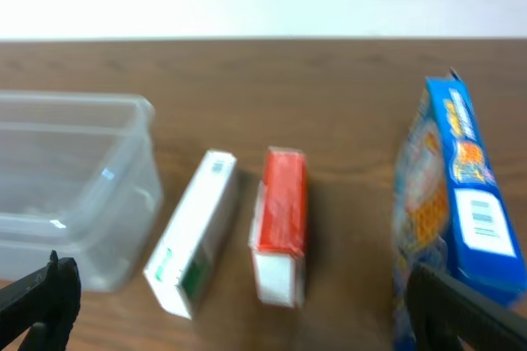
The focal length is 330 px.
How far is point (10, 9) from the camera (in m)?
0.63
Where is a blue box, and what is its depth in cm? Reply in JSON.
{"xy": [454, 235], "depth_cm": 14.6}
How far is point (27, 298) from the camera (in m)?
0.07
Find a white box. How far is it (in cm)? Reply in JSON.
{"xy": [178, 270], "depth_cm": 20.5}
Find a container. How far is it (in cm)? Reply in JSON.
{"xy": [40, 181], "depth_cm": 34.9}
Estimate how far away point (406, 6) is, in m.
0.52
